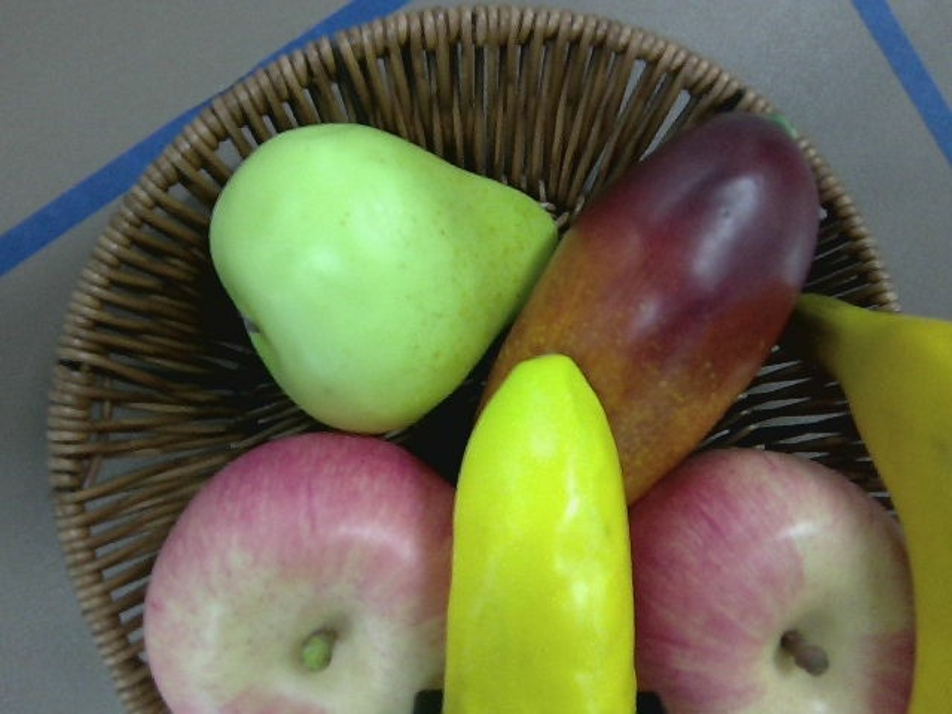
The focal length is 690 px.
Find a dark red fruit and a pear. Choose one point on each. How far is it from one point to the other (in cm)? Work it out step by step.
Dark red fruit: at (684, 281), depth: about 14.9 cm
Pear: at (365, 267), depth: about 15.0 cm
Offset across the image: about 7.0 cm
Depth offset = 15.0 - 14.9 = 0.1 cm
Total distance = sqrt(offset across the image^2 + depth offset^2) = sqrt(7.0^2 + 0.1^2) = 7.0 cm
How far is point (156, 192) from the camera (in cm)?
17.3
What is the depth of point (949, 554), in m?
0.137
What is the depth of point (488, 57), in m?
0.186
